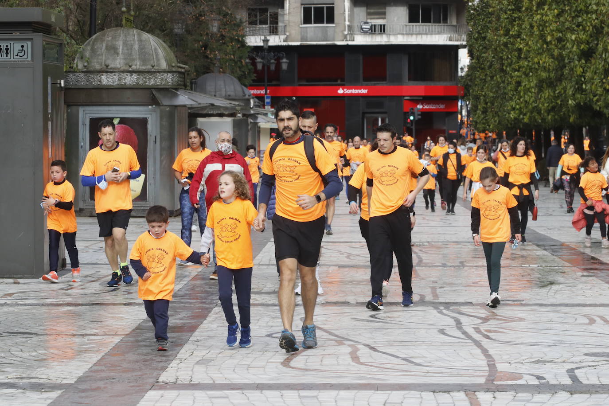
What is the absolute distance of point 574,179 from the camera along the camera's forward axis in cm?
1870

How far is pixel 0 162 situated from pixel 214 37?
2160 centimetres

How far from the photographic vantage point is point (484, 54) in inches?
1642

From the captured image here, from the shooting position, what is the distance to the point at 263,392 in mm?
5527

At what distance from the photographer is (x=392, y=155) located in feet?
28.3

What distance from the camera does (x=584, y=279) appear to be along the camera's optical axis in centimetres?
1054

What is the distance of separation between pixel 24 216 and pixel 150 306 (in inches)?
165

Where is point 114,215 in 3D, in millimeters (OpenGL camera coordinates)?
(-1985, -127, -9867)

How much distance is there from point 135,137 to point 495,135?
2136 inches

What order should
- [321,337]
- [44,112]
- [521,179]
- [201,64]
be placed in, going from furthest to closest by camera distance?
[201,64], [521,179], [44,112], [321,337]

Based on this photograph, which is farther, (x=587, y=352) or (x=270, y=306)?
(x=270, y=306)

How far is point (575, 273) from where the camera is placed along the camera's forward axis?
11.0m

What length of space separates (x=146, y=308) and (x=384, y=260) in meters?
2.56

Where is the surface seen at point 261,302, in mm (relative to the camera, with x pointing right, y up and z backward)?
(-405, -937, -8852)

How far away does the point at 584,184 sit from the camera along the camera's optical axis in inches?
571

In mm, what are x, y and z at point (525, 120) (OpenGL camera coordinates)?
(7154, 2662, -30562)

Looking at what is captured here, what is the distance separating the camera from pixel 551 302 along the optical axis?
888 cm

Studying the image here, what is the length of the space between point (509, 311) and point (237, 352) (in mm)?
2837

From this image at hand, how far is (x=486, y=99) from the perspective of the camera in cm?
4081

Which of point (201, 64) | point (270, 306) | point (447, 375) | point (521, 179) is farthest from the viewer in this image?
point (201, 64)

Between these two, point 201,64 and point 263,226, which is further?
point 201,64

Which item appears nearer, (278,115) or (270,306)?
(278,115)

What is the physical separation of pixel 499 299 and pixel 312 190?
2599 millimetres
